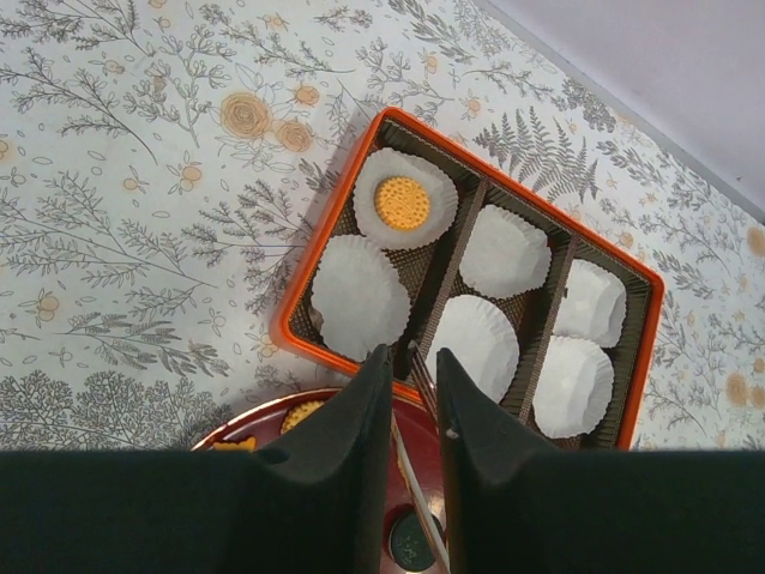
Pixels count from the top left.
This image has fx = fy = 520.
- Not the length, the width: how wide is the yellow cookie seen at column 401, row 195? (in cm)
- Approx. 4.8 centimeters.
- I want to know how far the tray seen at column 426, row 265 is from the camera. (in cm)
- Approx. 44.4 centimeters.
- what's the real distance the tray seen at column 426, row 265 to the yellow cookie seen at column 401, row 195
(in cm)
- Approx. 6.3 centimeters.
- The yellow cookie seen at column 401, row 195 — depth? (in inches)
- Approx. 17.3 inches.
